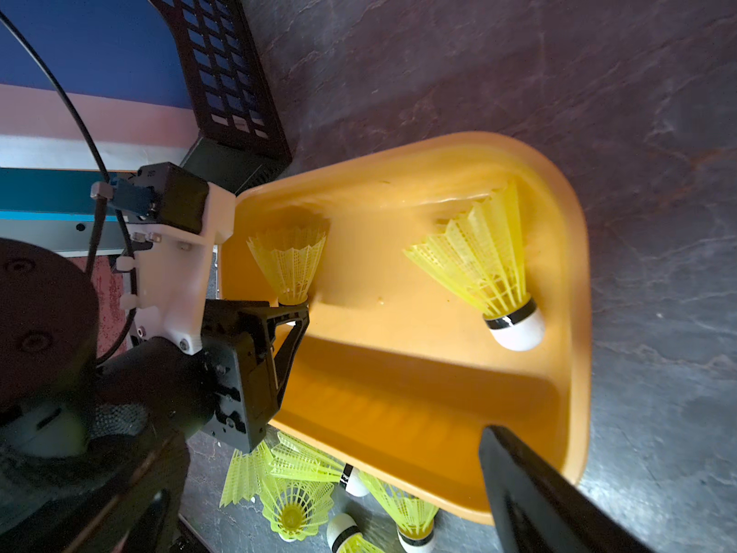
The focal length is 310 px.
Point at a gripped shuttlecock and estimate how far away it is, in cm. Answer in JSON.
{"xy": [474, 260], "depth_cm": 14.8}
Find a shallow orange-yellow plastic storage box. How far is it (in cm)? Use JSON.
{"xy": [404, 377], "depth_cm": 22.9}
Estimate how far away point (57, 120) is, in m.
0.213
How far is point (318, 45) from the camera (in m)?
0.268
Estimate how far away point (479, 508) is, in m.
0.139
